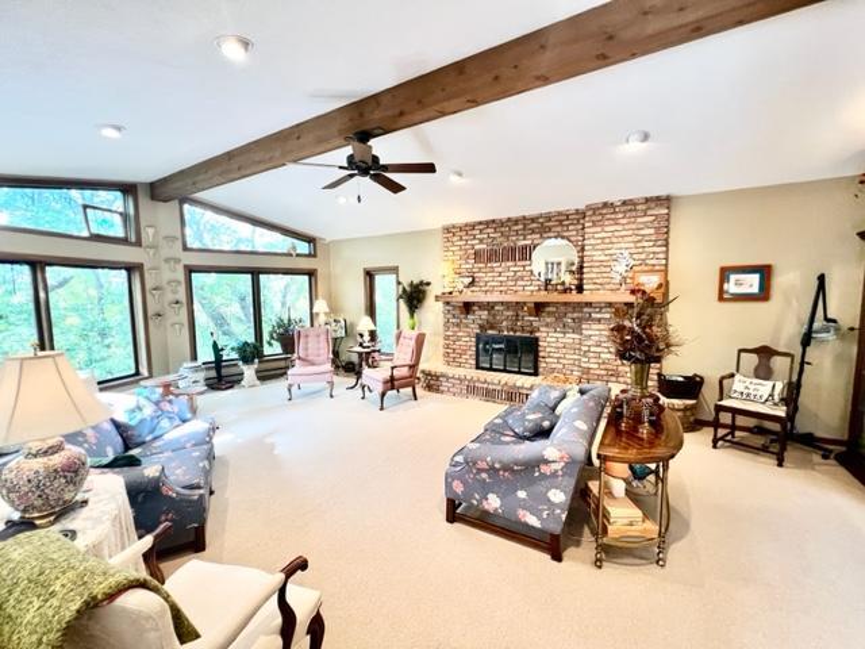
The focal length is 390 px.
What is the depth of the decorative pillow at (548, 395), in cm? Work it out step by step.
Edges: (530, 392), (562, 399)
Physical size ≈ 28.7 cm
Apparent size = √((562 − 530)² + (399 − 392)²) = 33 px
Depth = focal length × physical size ÷ apparent size = 390 × 28.7 ÷ 33 = 339.2 cm
